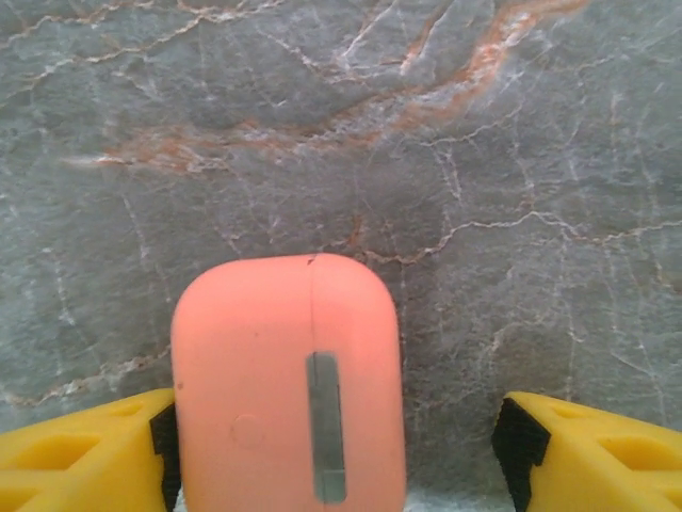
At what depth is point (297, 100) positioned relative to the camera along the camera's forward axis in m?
0.093

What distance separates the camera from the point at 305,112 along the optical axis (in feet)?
0.305

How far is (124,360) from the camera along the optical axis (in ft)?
0.320

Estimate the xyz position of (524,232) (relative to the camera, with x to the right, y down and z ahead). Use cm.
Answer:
(3.9, -0.4, 9.1)

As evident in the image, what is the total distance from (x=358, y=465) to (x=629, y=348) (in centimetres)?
6.4

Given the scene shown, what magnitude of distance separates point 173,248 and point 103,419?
0.125ft

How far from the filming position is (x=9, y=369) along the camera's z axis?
0.326ft

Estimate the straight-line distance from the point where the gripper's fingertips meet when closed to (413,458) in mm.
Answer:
19

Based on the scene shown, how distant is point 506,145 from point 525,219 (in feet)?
0.054

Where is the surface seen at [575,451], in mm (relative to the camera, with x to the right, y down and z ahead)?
(37, 32, 65)

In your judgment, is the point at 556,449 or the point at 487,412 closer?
the point at 556,449

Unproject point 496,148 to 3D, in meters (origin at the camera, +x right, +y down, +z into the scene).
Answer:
(0.033, -0.023, 0.090)

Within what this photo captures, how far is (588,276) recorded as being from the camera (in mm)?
90

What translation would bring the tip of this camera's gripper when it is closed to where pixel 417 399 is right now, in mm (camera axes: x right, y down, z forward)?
(16, -2, 0)

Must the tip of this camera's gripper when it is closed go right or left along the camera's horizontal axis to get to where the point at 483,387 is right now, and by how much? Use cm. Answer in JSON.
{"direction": "right", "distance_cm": 3.0}

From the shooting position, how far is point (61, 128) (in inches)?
3.81

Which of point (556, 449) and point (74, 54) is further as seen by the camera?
point (74, 54)

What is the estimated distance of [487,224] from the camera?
91 mm

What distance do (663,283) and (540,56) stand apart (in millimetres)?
56

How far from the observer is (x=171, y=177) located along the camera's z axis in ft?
0.313

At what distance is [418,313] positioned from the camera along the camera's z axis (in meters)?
0.093

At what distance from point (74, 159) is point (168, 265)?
0.110 feet

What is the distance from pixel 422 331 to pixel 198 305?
0.048 meters

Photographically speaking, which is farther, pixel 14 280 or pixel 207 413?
pixel 14 280
